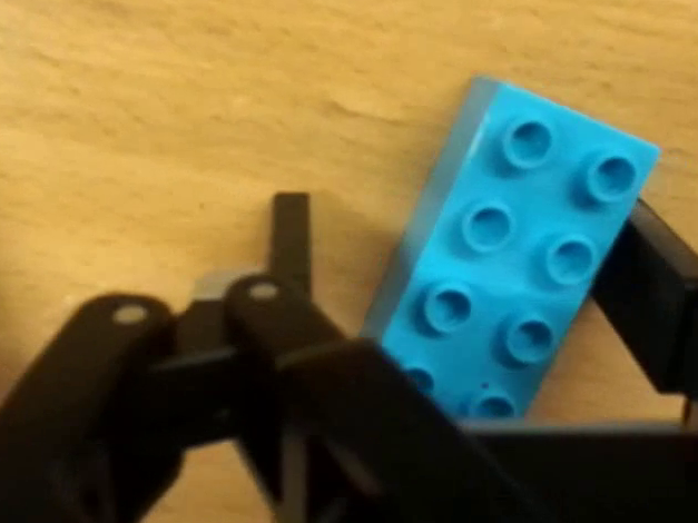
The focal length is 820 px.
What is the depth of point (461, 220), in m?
0.148
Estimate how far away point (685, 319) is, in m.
0.132
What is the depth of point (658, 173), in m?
0.169
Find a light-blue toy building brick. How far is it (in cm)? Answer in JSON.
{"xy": [511, 248], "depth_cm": 15.0}
